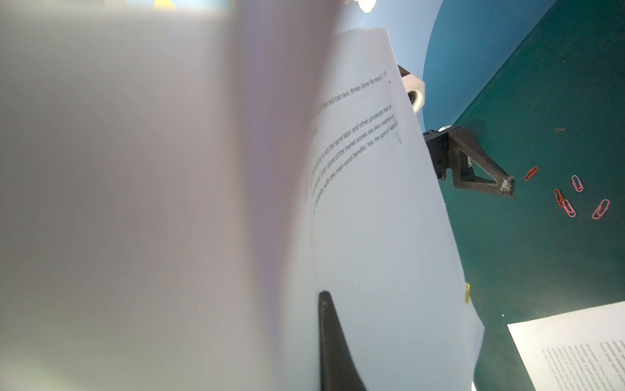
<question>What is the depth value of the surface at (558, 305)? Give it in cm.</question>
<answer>31.6 centimetres</answer>
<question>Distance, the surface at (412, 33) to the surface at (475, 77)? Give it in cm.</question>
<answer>20.0 centimetres</answer>
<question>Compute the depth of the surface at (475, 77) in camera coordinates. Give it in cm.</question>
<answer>58.0 centimetres</answer>
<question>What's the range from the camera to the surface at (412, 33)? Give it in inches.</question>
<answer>22.4 inches</answer>
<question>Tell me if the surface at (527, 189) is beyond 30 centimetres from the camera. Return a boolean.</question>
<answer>true</answer>
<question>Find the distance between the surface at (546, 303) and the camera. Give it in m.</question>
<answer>0.330 metres</answer>
